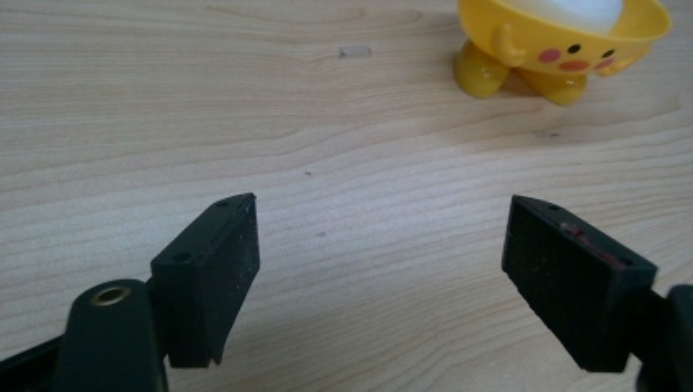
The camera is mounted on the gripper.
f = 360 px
How far into the scene is the bowl near (564,38), counting from the camera in mm?
170 millimetres
For this image, is the point at (146,46) less than 300 millimetres away from the camera?
yep
What's the camera-distance offset of the point at (340,49) beyond the point at (350,218) in mm?
53 millimetres
Please tell me the depth of the point at (116,288) as seen from the camera. [mm]
65 millimetres
Where along the depth axis is the point at (639,244), counting from the camera in mm?
188 millimetres
Is it the point at (234,204) or the point at (399,164) that's farther from the camera?
the point at (399,164)
